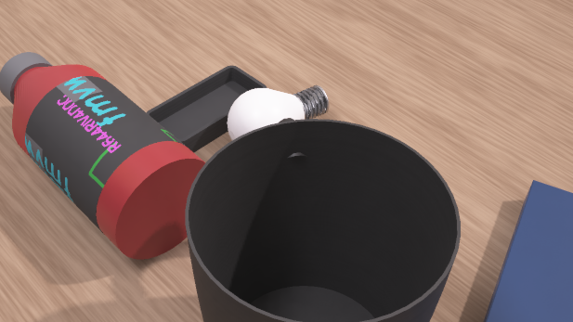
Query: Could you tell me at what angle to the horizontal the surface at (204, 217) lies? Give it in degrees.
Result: 88
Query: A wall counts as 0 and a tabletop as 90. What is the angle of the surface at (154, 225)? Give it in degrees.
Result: 0
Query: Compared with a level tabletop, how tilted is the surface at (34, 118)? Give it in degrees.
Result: 47
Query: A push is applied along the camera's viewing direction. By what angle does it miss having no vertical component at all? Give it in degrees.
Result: 45
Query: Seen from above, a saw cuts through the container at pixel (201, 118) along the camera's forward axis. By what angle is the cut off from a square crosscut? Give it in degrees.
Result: 45
